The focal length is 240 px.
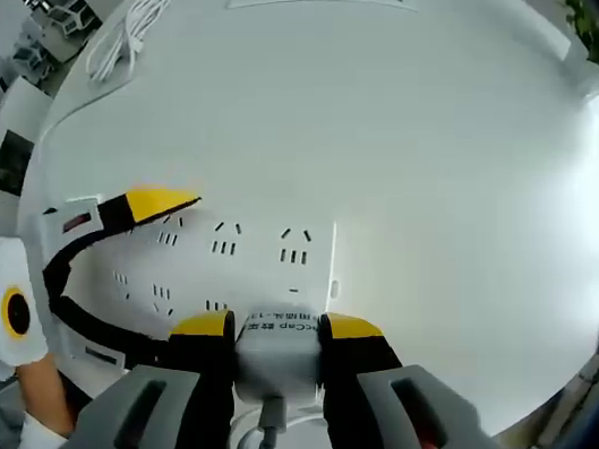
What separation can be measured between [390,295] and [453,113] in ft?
0.605

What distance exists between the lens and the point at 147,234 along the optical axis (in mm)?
155

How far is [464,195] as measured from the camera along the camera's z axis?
0.564 feet

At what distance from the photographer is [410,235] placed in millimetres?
171

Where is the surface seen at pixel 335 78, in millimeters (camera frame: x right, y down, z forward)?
(38, -139, 198)

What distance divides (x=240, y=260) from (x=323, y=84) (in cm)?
17.4

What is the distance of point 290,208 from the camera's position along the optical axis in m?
0.180

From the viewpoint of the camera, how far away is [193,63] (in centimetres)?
21.8

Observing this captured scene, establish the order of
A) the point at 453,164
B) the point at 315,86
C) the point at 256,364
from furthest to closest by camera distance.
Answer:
the point at 315,86 > the point at 453,164 > the point at 256,364

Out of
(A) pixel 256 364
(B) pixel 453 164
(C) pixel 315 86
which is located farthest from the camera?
(C) pixel 315 86

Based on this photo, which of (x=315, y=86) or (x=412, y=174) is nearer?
(x=412, y=174)

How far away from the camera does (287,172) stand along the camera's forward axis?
0.186 m

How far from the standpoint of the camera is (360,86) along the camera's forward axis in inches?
7.69

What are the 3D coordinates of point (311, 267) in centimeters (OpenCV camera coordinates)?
(0.8, 2.7, 15.2)

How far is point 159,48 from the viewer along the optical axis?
23.5 cm

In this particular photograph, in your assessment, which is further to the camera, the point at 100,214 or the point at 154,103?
the point at 154,103

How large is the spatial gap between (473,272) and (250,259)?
0.594 ft

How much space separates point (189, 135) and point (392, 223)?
19.6cm

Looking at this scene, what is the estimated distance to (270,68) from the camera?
20.6cm

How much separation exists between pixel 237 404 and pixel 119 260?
156 millimetres

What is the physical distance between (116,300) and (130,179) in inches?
4.84

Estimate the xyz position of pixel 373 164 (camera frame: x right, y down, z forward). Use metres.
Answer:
(0.060, -0.047, 0.182)

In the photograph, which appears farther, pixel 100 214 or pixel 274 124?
pixel 274 124
